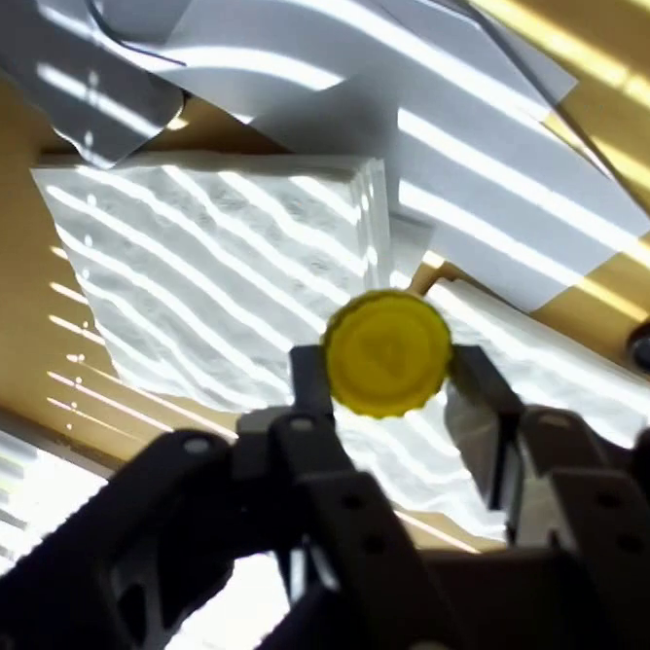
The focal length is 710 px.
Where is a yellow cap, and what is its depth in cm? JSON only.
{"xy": [388, 337], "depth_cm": 16.9}
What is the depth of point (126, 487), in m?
0.108
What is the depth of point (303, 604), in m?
0.089
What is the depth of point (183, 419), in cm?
47.0
